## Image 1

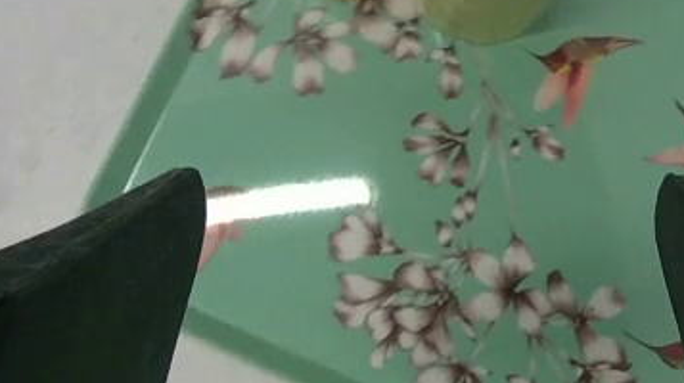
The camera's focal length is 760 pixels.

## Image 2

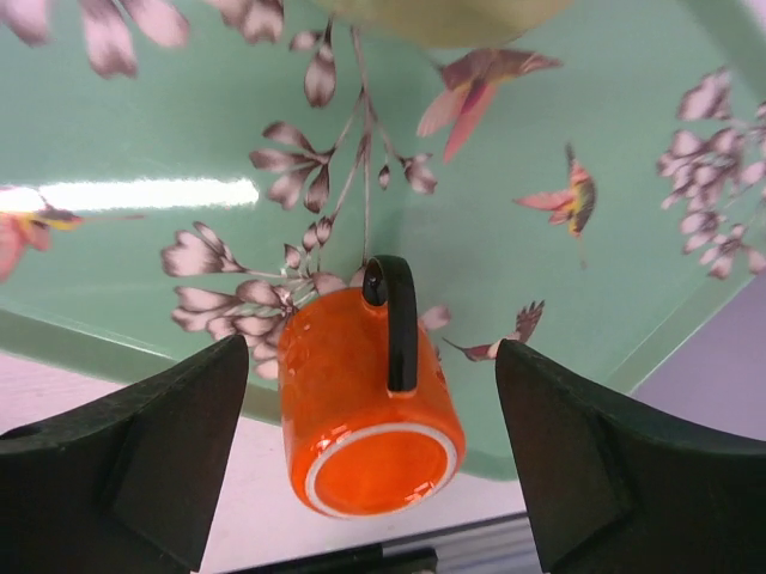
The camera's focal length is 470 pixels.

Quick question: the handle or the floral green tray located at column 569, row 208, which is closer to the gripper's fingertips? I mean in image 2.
the handle
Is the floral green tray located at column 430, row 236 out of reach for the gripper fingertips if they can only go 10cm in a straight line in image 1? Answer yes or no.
yes
